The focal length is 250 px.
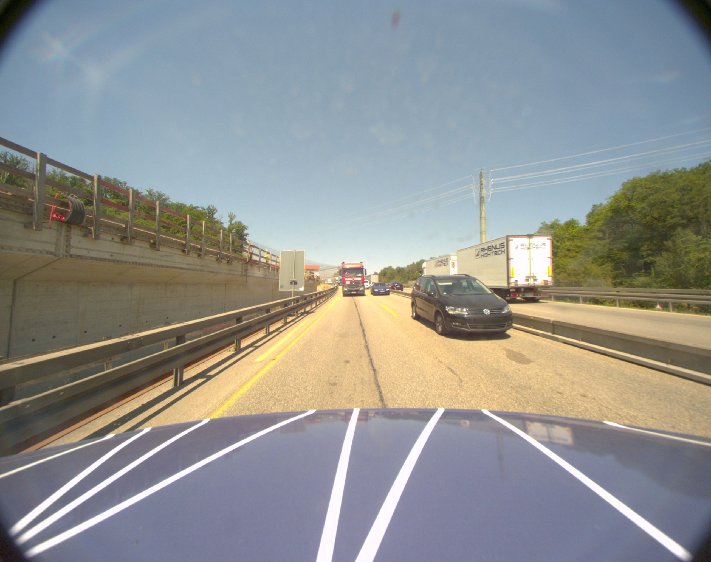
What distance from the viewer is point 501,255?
15.1 m

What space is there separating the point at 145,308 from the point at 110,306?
141cm

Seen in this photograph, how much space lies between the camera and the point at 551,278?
13142 millimetres

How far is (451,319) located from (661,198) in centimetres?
6430

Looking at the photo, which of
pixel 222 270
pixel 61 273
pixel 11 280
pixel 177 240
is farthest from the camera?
pixel 222 270

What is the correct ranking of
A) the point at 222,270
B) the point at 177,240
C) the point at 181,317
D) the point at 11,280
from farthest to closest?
the point at 222,270 → the point at 181,317 → the point at 177,240 → the point at 11,280

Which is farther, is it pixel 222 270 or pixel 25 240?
pixel 222 270

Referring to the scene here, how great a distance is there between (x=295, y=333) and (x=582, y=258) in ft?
211

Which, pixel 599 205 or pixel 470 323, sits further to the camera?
pixel 599 205

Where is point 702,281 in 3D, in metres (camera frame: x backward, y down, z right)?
(-33.46, -0.27, 46.28)

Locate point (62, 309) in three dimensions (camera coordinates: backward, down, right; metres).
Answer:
(-6.92, 0.72, -8.14)

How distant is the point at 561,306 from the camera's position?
1377cm

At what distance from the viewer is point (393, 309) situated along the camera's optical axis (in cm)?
1479

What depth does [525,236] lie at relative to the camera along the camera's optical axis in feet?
43.3

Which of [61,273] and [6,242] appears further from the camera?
[61,273]

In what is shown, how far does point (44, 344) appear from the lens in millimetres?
6476

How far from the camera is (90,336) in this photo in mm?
7659

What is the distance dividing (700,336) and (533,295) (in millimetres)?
7173

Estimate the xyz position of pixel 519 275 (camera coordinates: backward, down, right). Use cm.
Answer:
(-1360, -47, 883)

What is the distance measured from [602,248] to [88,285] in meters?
81.3

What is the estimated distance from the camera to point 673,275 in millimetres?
36893

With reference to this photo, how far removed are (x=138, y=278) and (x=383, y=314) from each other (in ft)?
32.3

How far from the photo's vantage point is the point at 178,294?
37.8 feet
